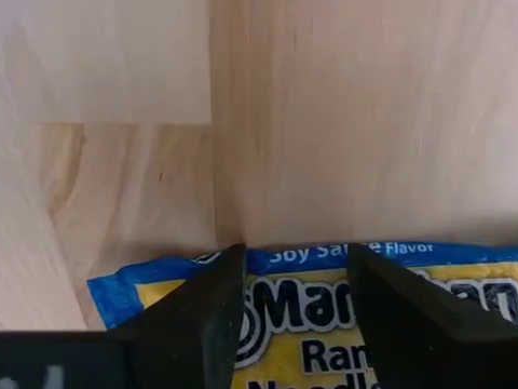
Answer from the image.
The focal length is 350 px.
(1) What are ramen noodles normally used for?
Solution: Cooking and eating as a meal
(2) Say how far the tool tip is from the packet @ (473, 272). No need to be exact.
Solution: 5 centimetres
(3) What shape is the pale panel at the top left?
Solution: It looks rectangular, with straight edges.
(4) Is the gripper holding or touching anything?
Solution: The gripper's dark fingers are over a blue and yellow packet, but it isn't clear whether they are gripping it.
